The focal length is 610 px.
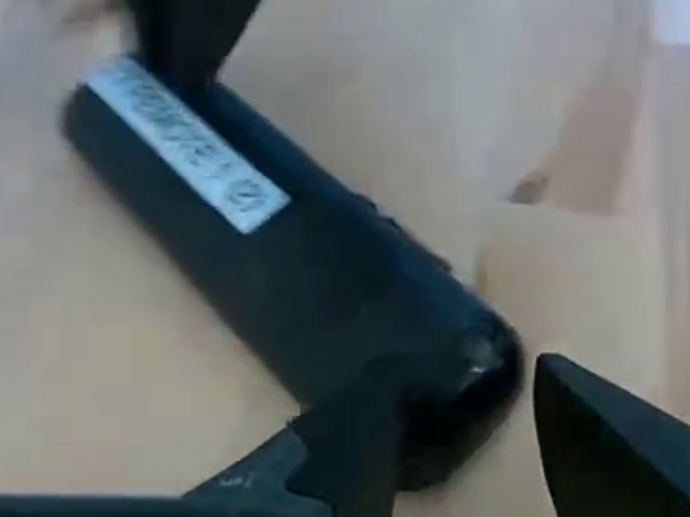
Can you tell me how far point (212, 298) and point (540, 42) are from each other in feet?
0.373

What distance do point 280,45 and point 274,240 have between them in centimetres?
7.9

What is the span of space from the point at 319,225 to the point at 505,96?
68 millimetres

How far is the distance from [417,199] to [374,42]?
0.058 m

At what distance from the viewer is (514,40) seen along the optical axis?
16.8cm

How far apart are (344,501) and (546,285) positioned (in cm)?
7.8

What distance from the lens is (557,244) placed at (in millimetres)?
130

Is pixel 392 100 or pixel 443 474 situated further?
pixel 392 100

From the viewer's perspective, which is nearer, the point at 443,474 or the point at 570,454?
the point at 570,454

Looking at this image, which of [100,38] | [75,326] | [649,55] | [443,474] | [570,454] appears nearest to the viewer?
[570,454]

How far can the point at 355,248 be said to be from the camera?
0.120m

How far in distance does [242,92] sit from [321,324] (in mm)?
82

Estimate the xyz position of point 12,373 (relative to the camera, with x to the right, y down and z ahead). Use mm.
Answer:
(-68, 24, 129)

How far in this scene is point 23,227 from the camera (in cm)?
15.1

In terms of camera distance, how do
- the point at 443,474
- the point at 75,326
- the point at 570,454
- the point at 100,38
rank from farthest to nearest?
the point at 100,38, the point at 75,326, the point at 443,474, the point at 570,454

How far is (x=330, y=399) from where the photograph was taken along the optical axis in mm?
85

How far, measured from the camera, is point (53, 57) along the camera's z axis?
186 mm

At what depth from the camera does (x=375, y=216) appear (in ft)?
0.412

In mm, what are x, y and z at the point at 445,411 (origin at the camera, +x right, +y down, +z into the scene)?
(17, 26, 103)

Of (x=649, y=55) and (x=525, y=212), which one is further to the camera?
(x=649, y=55)

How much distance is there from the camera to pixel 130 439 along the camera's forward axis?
0.388 ft

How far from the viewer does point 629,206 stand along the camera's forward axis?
0.133 metres

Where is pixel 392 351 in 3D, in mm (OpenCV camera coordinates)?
(9, 17, 109)
